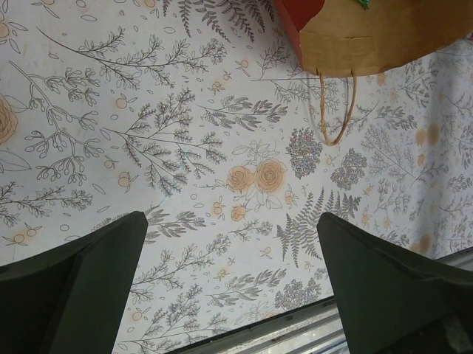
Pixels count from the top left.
> Suppose the robot wants the bag located at (342,40) to leave its view as fast as possible. Should it rotate the camera right or left?
a: left
b: right
a: left
> Quick one, camera's view: which side of the beige handle located at (335,141) is farther from the gripper, left or right?
a: right
b: left
a: right
> As a diptych made by cutting this image in two, which panel omits the beige handle located at (335,141), left or right?
a: left
b: right
a: left
